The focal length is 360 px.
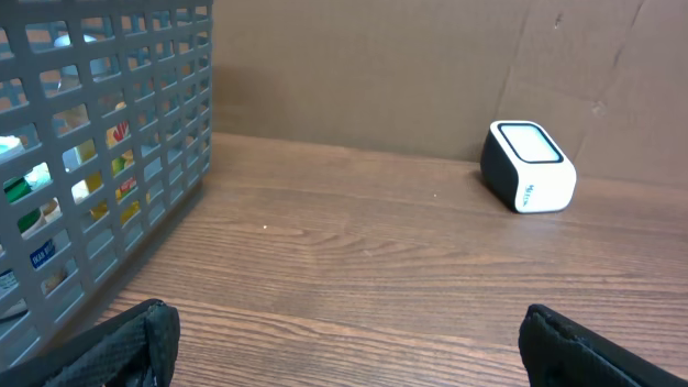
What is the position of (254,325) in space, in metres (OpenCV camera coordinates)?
(-0.073, 0.109, 0.292)

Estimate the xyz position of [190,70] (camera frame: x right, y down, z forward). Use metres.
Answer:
(-0.150, -0.120, 0.349)

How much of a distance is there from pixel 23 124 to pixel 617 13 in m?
0.650

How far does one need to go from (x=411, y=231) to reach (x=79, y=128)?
329mm

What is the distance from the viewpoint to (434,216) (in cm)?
45.5

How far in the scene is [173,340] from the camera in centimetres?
9.9

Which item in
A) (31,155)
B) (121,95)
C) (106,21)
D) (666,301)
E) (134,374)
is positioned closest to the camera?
(134,374)

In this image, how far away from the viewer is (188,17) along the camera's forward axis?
1.031 ft

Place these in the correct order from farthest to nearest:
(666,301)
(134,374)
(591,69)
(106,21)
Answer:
(591,69) > (666,301) > (106,21) > (134,374)

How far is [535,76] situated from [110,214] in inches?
22.57

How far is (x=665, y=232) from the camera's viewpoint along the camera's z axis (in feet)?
1.496

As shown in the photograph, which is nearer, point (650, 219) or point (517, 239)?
point (517, 239)

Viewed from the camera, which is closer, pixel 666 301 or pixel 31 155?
pixel 31 155

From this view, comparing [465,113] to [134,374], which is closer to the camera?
[134,374]

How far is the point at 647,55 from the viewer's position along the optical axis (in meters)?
0.503

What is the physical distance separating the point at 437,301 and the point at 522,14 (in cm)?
42.6

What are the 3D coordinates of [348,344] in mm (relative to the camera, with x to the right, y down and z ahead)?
(4, 120, 283)

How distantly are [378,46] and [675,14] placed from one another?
40.0cm

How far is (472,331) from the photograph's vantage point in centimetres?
30.3

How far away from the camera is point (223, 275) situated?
1.113 ft

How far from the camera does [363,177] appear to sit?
53.3 centimetres

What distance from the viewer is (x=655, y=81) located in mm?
518

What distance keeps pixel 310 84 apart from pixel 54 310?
0.472m
